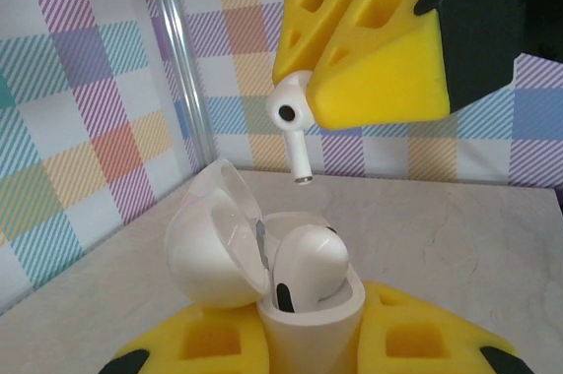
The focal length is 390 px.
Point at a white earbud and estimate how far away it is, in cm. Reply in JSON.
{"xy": [310, 270], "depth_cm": 7.2}
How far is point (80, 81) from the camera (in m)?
0.641
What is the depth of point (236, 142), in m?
0.891
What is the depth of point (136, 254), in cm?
61.6
